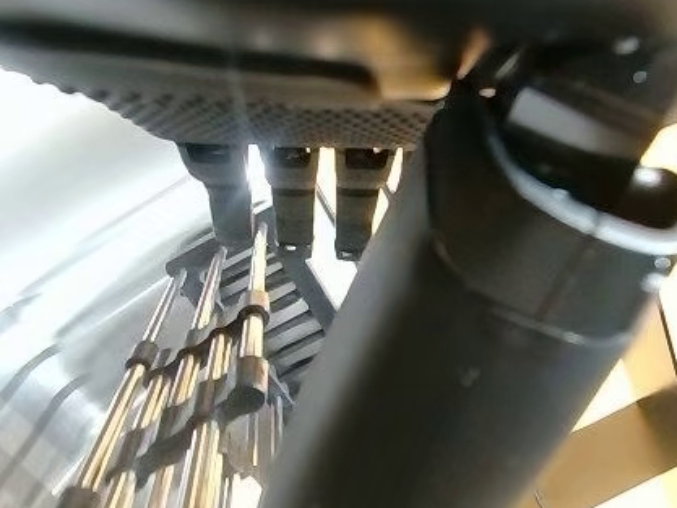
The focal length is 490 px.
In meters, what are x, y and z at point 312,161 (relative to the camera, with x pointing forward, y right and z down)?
(0.128, -0.007, -0.023)

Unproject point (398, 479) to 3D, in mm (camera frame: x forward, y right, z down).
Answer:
(59, 8, 28)

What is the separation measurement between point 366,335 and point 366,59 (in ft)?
0.100

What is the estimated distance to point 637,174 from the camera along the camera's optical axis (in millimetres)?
52

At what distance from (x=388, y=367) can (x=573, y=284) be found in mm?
22

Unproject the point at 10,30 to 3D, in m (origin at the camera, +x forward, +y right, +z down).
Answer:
(0.052, -0.033, -0.022)

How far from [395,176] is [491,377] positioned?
8.1 centimetres

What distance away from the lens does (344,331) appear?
0.062m

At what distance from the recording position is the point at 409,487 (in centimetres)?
5.8

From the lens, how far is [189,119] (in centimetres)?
7.5

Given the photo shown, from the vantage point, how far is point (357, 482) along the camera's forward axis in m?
0.061

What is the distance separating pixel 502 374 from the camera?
51 millimetres

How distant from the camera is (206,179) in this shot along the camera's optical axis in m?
0.121

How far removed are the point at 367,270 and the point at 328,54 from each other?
0.079 ft

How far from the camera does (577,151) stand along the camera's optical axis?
52 mm

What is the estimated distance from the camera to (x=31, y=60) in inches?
2.24

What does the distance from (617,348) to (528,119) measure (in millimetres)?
25
